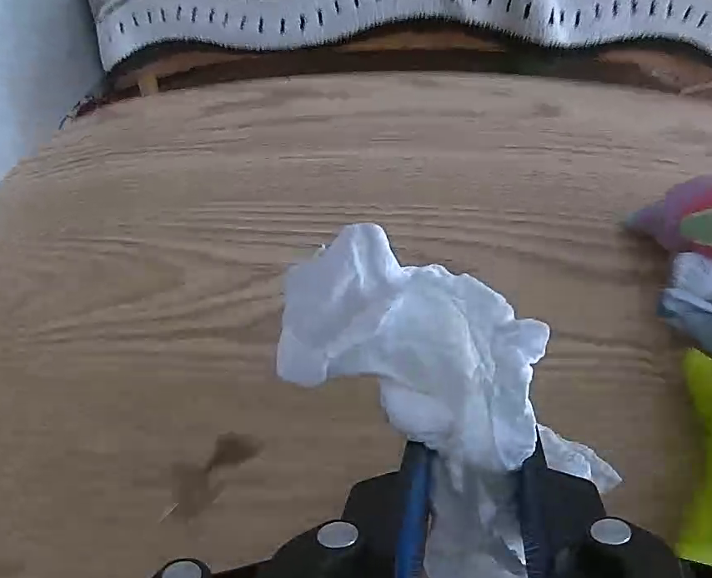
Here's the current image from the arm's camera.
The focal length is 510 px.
I need the actual distance from point (360, 138) to point (634, 104), not the on-screen one. [cm]
=> 19.5 cm
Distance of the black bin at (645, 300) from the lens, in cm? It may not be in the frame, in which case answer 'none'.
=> none
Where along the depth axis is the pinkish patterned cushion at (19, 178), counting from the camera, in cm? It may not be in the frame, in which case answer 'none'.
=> none
